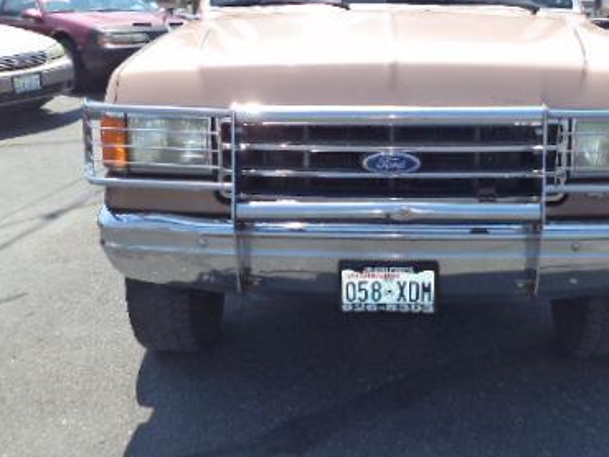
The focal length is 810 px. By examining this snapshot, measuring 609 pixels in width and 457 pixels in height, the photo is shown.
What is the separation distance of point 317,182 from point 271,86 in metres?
0.35

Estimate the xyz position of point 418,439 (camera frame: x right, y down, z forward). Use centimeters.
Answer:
(40, 74, 290)

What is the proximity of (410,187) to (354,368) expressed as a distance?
3.46 feet

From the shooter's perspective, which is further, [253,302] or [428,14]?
[253,302]

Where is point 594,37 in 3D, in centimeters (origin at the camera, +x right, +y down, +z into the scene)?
(117, -77, 316)

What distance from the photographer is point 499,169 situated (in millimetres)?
2613

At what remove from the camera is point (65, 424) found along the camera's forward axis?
123 inches

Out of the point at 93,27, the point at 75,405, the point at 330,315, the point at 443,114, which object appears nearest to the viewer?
the point at 443,114

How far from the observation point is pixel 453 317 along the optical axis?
153 inches

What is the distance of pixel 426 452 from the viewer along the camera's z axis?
2.82m

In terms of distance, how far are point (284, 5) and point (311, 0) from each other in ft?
0.42

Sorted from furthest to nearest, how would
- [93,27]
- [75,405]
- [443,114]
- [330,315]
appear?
[93,27] → [330,315] → [75,405] → [443,114]

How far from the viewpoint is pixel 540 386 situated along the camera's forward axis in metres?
3.21

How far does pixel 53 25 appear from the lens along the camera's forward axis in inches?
459

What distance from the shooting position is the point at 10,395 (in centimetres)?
337

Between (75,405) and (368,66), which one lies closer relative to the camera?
(368,66)

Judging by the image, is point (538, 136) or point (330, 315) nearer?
point (538, 136)

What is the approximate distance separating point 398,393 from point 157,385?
975mm

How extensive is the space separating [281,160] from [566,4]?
1.93 metres

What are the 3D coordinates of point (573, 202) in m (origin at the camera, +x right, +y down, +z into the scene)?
(0.88, -0.09, 2.61)

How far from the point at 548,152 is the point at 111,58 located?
9.64m

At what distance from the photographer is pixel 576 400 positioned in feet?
10.2

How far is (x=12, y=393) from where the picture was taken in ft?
11.1
